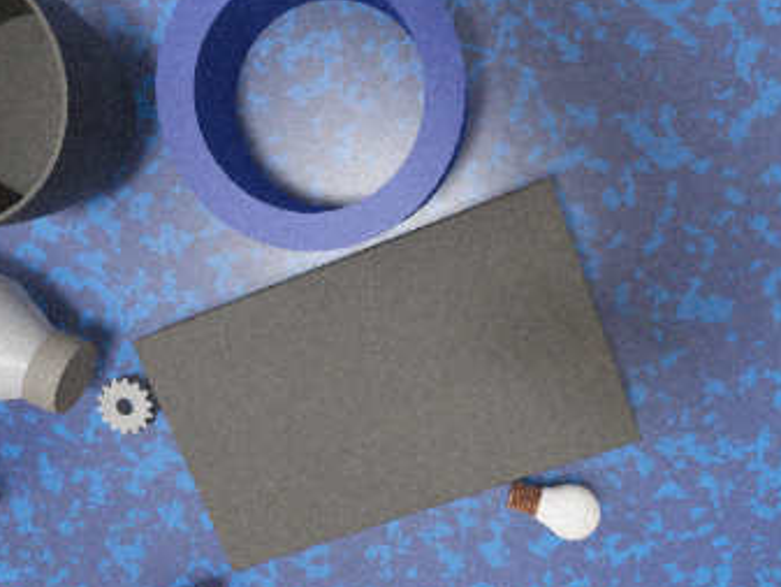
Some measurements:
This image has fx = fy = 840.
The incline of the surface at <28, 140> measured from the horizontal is 0°.
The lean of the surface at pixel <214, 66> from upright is 0°.
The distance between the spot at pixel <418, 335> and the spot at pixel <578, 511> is 91 mm.
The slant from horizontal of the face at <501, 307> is 0°.
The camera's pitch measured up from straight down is 10°.
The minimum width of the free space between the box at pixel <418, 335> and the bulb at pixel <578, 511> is 6 mm.
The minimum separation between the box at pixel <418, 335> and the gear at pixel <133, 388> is 10 mm.
